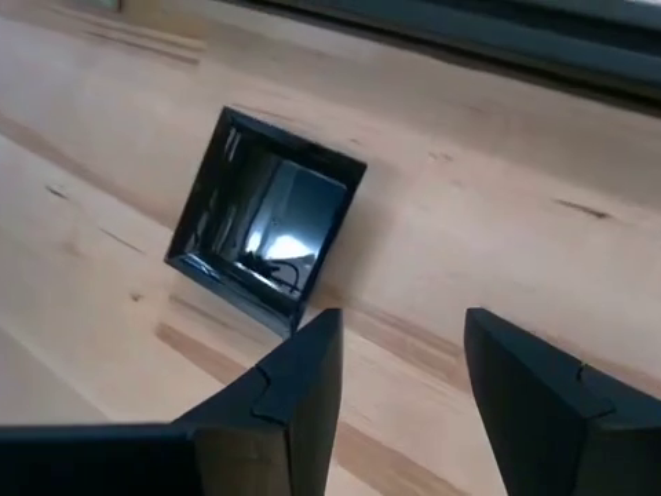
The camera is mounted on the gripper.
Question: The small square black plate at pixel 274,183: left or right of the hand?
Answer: left

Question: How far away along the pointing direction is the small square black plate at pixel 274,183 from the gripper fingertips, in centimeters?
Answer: 6.3cm

